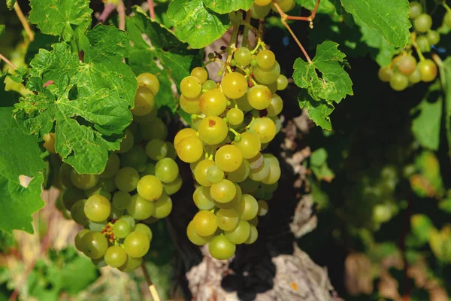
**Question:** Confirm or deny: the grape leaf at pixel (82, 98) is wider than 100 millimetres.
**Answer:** No.

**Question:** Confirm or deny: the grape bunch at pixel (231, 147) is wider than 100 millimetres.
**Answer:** No.

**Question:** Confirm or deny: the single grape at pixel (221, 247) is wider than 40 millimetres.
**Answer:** No.

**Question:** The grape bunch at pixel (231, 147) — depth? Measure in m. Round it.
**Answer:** 0.42 metres.

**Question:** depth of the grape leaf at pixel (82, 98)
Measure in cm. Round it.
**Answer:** 41 centimetres.

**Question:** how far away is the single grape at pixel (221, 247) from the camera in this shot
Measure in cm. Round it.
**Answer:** 45 centimetres.

